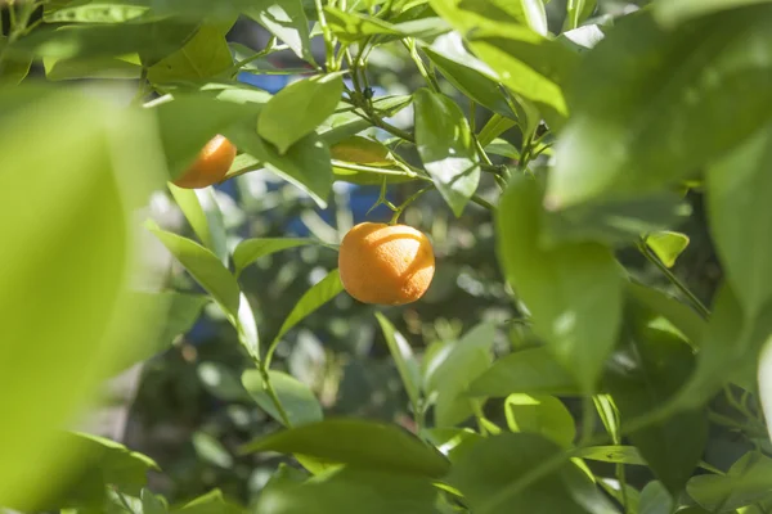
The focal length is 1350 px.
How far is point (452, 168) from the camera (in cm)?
53.5
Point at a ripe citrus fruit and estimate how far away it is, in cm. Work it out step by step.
Pixel: (386, 264)
Edge pixels: (339, 257), (434, 269)
Apparent span = √((434 - 339)² + (269 - 257)²) = 96 px
True span ≈ 4.7 cm
Distance from the camera = focal length · true span / apparent span = 1350 · 4.7 / 96 = 66.1 cm
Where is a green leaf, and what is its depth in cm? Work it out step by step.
Pixel: (561, 285)
Edge pixels: (507, 188), (602, 365)
Apparent span = √((602 - 507)² + (365 - 188)²) = 201 px
True span ≈ 6.4 cm
Distance from the camera = focal length · true span / apparent span = 1350 · 6.4 / 201 = 43.0 cm
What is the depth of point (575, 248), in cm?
43.6
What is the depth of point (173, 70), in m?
0.607
